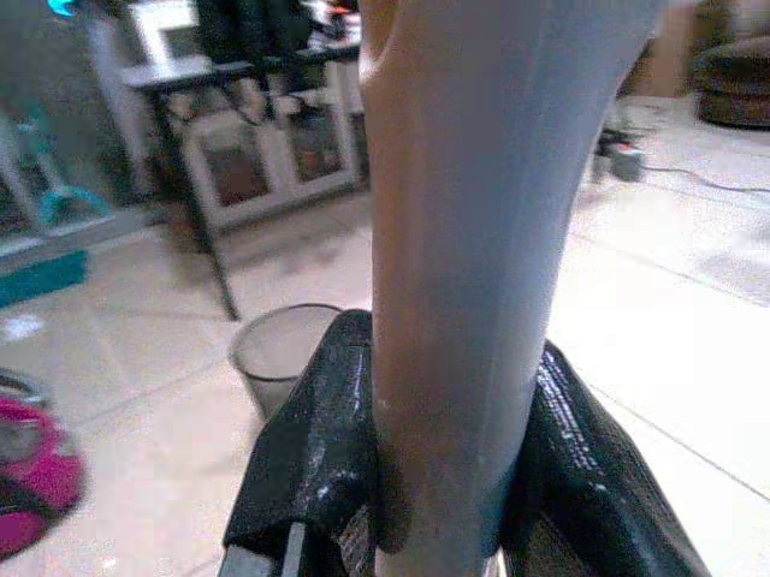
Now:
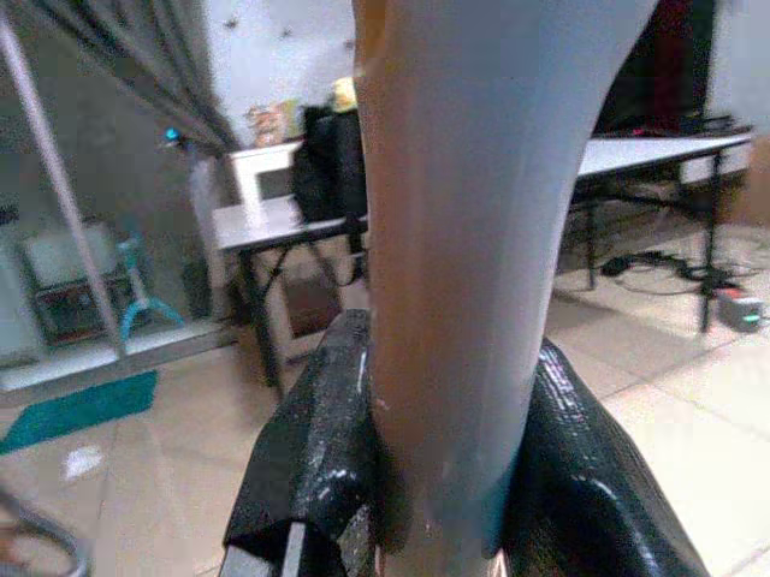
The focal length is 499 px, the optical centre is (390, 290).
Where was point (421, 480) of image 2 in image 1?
on the gripper
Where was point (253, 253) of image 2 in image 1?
[164, 99]
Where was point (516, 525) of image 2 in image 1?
on the gripper
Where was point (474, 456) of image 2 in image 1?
on the gripper
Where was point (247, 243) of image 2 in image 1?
[155, 82]
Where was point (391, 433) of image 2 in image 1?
on the gripper
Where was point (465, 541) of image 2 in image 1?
on the gripper
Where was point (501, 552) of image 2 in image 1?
on the gripper
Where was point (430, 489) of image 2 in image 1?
on the gripper
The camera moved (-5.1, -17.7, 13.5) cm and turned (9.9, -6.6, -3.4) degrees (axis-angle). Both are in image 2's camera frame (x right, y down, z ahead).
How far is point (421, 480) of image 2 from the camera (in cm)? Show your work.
Match in image 1: it moves with the camera, so can't triangulate
Estimated depth ≈ 6.2 cm
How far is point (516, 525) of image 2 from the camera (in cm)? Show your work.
Match in image 1: it moves with the camera, so can't triangulate
Estimated depth ≈ 6.5 cm
